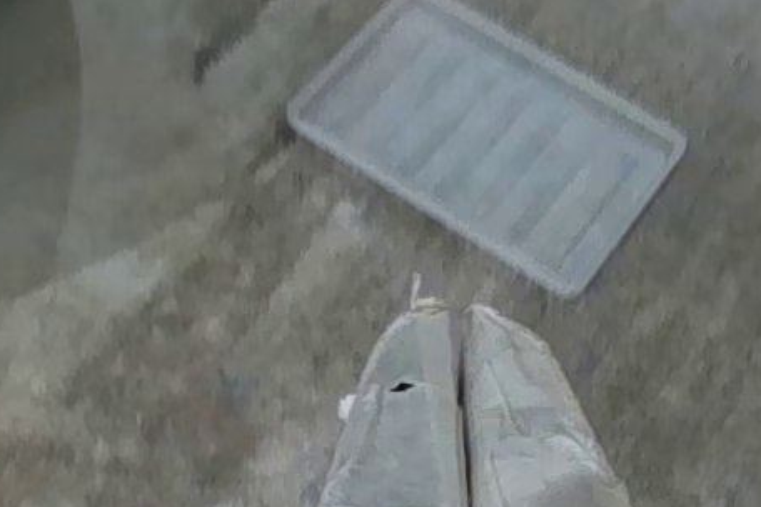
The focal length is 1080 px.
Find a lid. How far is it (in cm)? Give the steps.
Position in the image: (488, 137)
Opposite edges: (346, 45), (633, 222)
Apparent size = sqrt((633 - 346)**2 + (222 - 45)**2) = 337 px
Real size ~ 27.8 cm
Depth = focal length * real size / apparent size = 1080 * 27.8 / 337 = 89.1 cm
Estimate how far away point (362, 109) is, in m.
0.869
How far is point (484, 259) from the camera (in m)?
0.821
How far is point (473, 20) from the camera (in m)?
0.909
